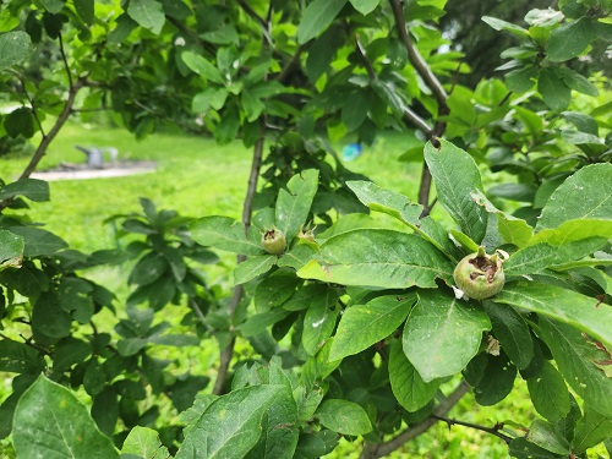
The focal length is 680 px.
- Would a 0.01 m slot accommodate the unripe green fruit seen at (480, 274) widthwise? (Y/N)
- N
- Tell me how wide the green leaf seen at (378, 261) is. No need to be exact.
- 0.03 m
- What is the true length of the green leaf seen at (378, 261), not its size in pixels? No need to be exact.
- 0.09 m
- Find the distance between the unripe green fruit seen at (480, 274) and the camera. No need to be exact.
- 0.39 m
